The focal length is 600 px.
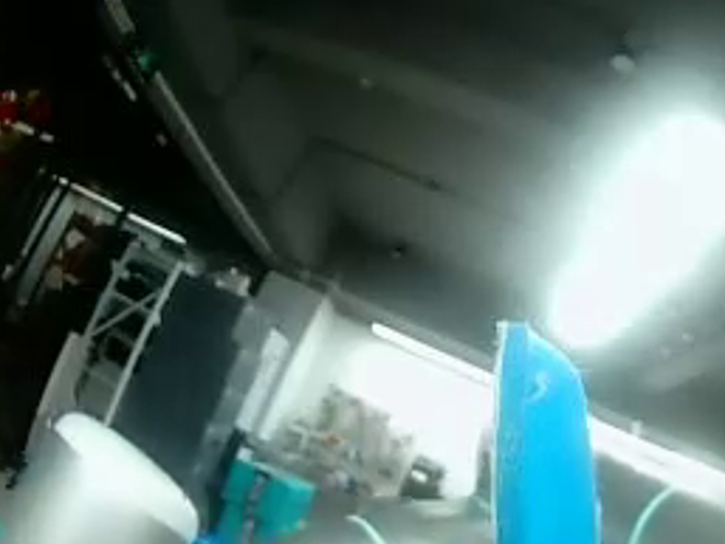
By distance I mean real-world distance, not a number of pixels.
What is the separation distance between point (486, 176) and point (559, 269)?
1.165 metres

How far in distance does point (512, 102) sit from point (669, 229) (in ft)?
3.832

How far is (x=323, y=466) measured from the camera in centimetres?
631.4

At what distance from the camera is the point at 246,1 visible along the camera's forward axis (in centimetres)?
353.6

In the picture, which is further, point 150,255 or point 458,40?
point 150,255

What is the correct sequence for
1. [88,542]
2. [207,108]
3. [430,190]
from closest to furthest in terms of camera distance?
1. [88,542]
2. [207,108]
3. [430,190]

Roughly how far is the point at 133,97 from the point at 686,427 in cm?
584.9

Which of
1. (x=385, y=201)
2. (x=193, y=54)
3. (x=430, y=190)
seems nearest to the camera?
(x=193, y=54)

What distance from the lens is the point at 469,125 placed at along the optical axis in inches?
149.08

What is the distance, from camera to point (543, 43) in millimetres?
2772

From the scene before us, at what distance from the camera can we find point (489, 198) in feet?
14.832

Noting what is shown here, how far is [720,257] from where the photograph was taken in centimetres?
319.5

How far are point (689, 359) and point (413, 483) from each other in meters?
3.168

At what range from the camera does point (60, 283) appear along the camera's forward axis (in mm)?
4520

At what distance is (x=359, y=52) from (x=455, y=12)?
24.23 inches

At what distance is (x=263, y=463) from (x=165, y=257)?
2803 millimetres

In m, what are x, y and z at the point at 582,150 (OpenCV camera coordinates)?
(1.144, -0.683, 3.035)

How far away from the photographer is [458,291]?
6.449m

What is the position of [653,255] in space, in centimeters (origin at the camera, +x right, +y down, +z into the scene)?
(130.6, -10.4, 249.2)

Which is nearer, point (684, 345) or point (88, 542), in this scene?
point (88, 542)

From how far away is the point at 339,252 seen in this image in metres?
6.920

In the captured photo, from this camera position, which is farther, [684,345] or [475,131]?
[684,345]

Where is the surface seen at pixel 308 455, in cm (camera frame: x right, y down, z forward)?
(-65.3, 196.3, 639.6)
